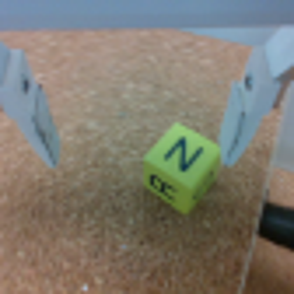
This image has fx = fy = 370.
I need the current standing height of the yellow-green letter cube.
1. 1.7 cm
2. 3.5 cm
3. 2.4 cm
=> 2
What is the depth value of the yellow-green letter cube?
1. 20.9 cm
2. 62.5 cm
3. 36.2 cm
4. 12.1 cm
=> 1
